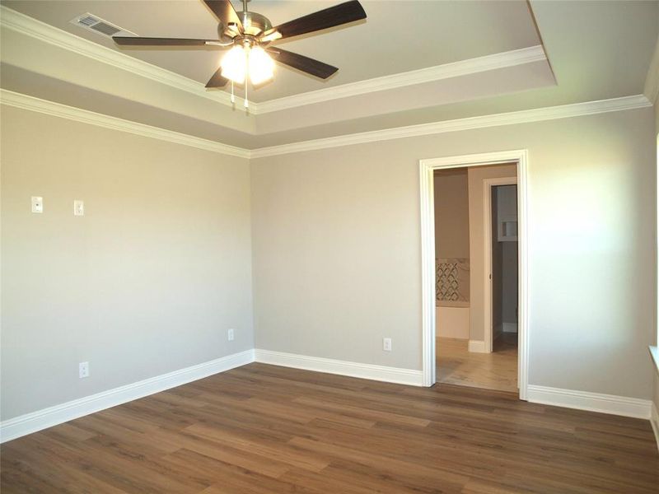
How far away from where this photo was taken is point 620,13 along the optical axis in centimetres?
228

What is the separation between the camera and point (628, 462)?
292 centimetres

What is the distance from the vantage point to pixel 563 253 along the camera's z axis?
12.7ft

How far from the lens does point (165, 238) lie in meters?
4.54

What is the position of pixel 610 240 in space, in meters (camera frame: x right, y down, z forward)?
(2.24, -0.05, 3.69)

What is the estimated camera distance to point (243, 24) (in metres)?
2.26

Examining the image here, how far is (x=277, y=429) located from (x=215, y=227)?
2398mm

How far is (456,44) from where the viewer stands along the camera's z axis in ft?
10.8

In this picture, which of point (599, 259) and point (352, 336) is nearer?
point (599, 259)

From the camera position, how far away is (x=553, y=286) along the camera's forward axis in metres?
3.91

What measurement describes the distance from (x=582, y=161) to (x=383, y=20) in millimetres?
2052

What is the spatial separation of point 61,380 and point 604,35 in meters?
4.39

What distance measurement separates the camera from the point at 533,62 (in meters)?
3.38

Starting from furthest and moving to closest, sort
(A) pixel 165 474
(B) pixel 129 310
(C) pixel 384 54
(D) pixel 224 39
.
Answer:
1. (B) pixel 129 310
2. (C) pixel 384 54
3. (A) pixel 165 474
4. (D) pixel 224 39

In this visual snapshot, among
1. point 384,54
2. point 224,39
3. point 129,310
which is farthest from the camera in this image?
point 129,310

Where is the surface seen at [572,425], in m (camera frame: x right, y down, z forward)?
(1.83, 1.35, 3.50)

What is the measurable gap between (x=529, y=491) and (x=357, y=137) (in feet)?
11.2

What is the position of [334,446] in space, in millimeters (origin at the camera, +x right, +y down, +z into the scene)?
(31, 1386, 3223)

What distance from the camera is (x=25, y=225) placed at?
11.4 feet

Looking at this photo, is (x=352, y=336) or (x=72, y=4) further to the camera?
(x=352, y=336)

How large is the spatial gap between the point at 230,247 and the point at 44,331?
6.95 feet

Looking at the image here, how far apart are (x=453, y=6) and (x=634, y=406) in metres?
3.26

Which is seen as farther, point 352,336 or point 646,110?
point 352,336
